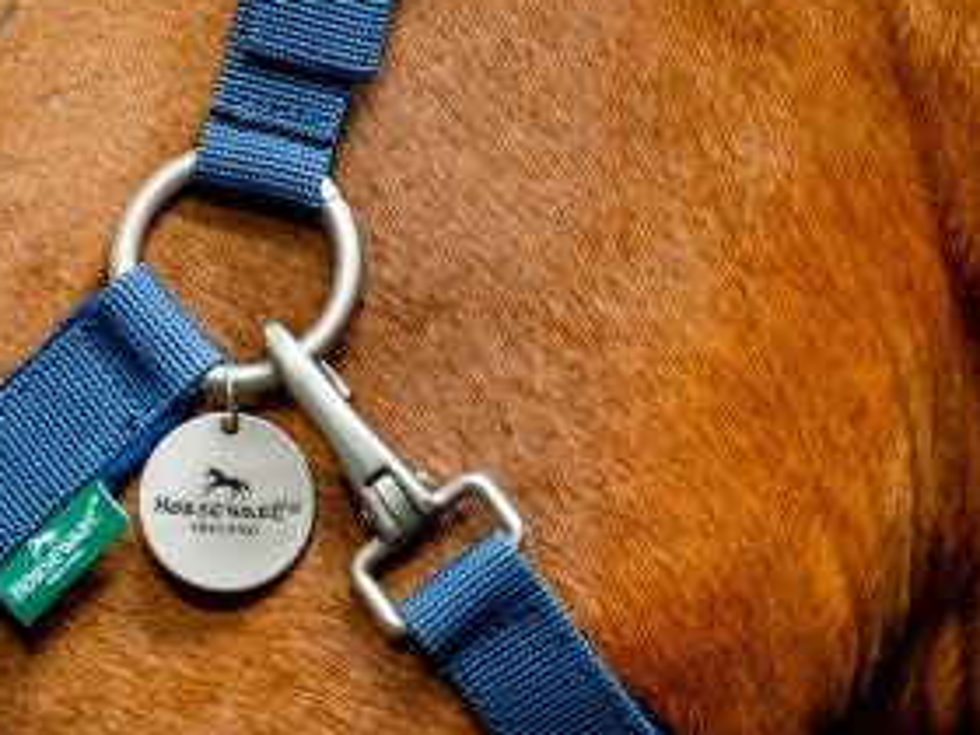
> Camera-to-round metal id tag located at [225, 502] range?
77.8 cm
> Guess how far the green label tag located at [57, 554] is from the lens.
77.8 cm
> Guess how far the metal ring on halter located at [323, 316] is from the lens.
77.7 cm
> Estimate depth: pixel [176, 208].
78.5 cm
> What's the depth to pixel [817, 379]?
79.7 cm
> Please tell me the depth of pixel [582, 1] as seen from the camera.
79.7 cm
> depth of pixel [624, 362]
78.9 cm
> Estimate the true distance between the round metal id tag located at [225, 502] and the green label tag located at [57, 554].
3.2 cm
